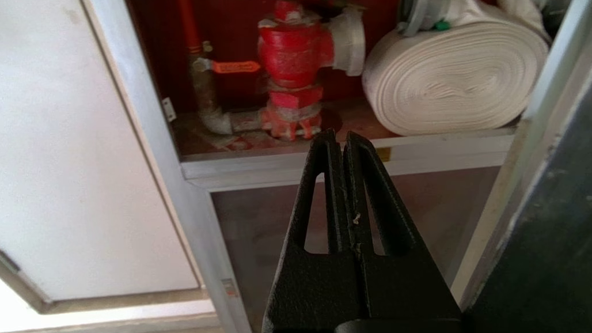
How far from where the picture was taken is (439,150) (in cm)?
64.4

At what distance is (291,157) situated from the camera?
0.635 metres

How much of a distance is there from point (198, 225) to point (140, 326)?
2.869 feet

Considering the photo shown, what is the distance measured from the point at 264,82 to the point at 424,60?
11.17 inches

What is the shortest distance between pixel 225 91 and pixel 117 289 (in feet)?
3.065

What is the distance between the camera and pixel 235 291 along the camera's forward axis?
0.915 m

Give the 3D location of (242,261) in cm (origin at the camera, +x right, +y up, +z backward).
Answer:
(-11.6, -21.0, -84.3)

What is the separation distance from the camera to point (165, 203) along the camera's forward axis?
3.328 ft

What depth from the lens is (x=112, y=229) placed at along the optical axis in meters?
1.068

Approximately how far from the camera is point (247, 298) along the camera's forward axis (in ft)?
3.127

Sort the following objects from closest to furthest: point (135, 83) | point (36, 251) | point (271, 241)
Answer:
point (135, 83) < point (271, 241) < point (36, 251)

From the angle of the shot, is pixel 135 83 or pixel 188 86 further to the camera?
pixel 188 86

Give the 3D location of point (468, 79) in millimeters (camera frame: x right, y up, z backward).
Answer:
(283, 143, -596)

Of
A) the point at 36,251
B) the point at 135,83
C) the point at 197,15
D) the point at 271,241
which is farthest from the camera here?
the point at 36,251

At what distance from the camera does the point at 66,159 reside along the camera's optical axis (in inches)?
34.99

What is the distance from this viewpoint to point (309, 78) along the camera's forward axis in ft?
1.942

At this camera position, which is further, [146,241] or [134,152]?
[146,241]

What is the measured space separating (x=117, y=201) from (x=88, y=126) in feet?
0.795

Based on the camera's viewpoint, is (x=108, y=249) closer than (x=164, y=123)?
No

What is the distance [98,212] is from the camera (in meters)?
1.017

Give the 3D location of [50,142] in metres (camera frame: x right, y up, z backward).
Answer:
(-0.545, 0.055, -0.852)

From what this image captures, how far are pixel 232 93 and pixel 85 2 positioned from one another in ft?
0.947

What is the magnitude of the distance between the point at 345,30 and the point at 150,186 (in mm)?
657
